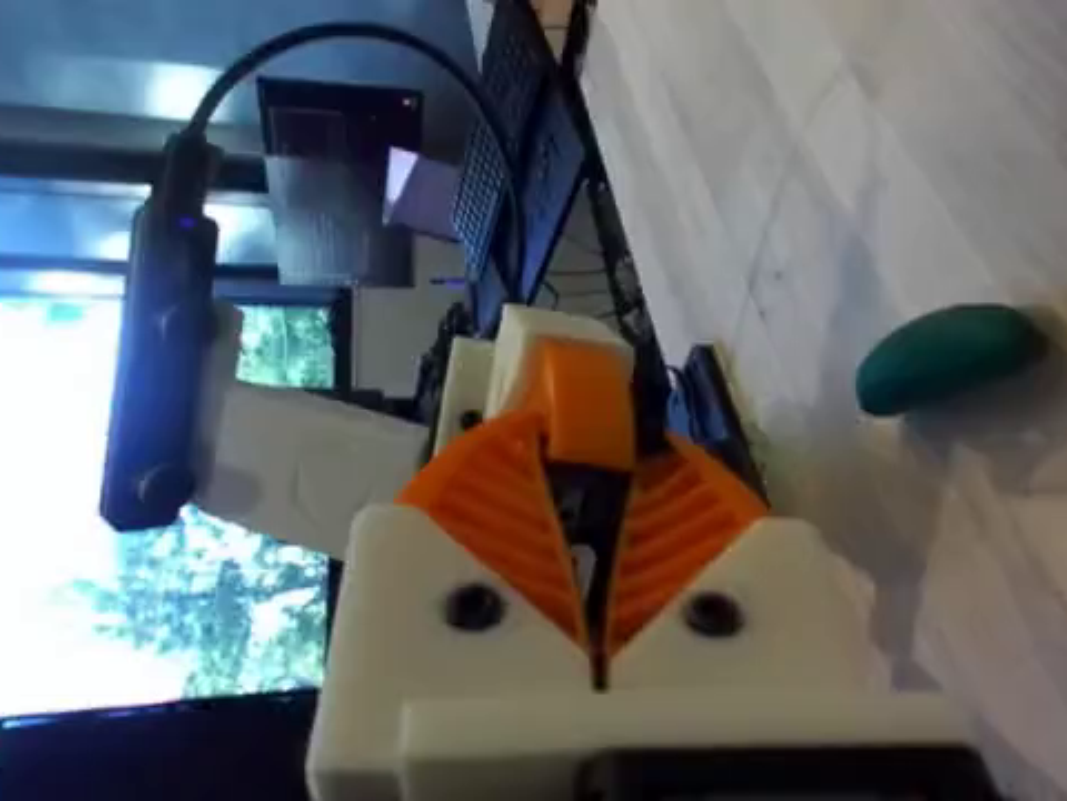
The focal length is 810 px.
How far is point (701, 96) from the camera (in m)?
0.55
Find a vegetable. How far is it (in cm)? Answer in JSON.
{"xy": [948, 354], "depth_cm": 27.8}
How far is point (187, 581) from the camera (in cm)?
280.2
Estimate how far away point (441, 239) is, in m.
2.09
